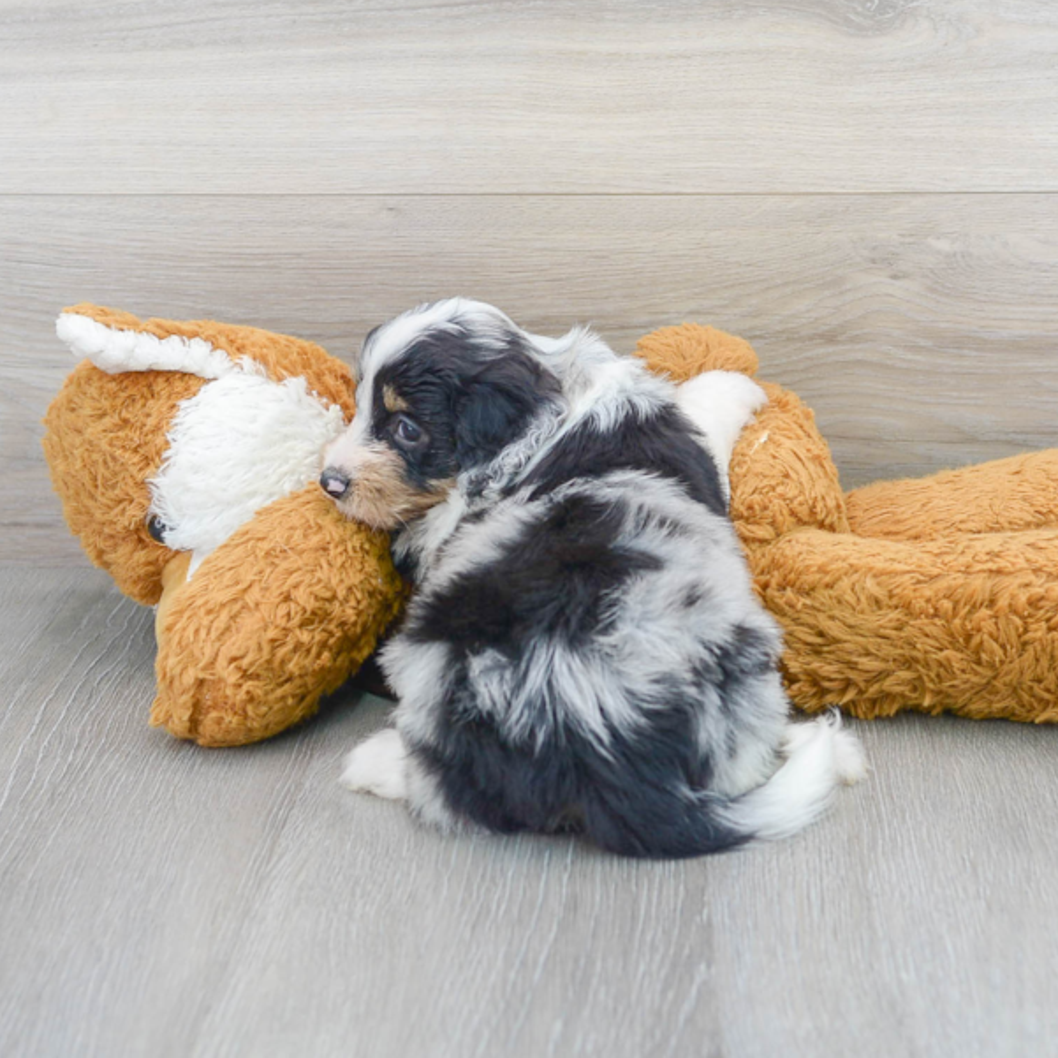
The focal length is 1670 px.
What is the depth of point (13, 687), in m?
0.899
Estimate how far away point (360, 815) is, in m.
0.773
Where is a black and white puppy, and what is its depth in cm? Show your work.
Location: (569, 595)
Endpoints: (421, 310), (706, 849)
Apparent size = √((706 − 421)² + (849 − 310)²) = 610 px
Physical size ≈ 27.5 cm
Depth = focal length × physical size ÷ apparent size = 1670 × 27.5 ÷ 610 = 75.3 cm
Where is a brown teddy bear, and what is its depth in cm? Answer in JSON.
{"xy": [821, 553], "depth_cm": 83.8}
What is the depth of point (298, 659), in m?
0.810
